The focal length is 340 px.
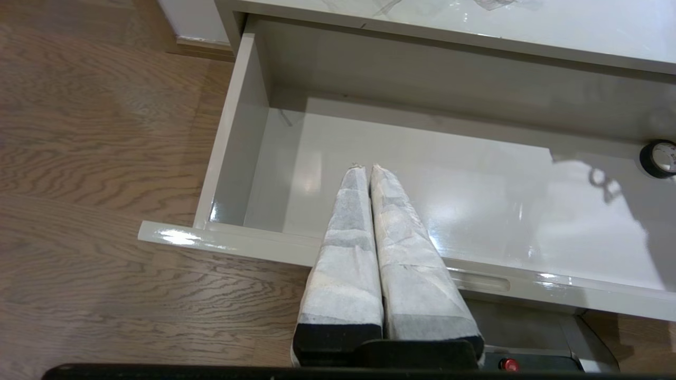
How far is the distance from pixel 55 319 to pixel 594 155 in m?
1.21

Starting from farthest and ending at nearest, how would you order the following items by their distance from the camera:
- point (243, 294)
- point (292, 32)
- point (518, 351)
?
point (243, 294) → point (518, 351) → point (292, 32)

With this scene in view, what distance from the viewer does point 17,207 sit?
0.91 metres

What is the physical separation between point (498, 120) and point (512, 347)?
399mm

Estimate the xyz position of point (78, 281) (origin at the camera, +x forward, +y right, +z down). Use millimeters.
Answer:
(861, -649, 215)

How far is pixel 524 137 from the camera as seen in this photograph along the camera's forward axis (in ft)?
1.88

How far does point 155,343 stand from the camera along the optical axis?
82.4cm

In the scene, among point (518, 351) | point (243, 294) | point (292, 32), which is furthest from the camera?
point (243, 294)

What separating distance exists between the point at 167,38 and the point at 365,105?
0.76 m

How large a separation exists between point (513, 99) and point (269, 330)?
2.342 ft

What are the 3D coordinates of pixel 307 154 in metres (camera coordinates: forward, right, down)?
(0.557, -0.048, -0.066)

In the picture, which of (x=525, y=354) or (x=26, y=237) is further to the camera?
(x=26, y=237)

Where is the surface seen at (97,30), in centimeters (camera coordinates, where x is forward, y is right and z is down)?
(107.1, -74.9, -51.8)

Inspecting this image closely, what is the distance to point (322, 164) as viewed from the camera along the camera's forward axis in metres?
0.55

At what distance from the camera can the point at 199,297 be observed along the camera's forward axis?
85.4cm

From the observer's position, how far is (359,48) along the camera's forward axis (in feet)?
1.46

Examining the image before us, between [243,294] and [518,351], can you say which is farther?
[243,294]

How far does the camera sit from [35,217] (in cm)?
90.5

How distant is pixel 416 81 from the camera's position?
1.637 ft

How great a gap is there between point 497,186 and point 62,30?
1324 mm

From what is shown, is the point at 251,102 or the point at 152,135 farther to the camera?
the point at 152,135

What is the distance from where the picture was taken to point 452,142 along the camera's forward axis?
56.8 centimetres

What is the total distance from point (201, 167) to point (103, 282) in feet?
1.23
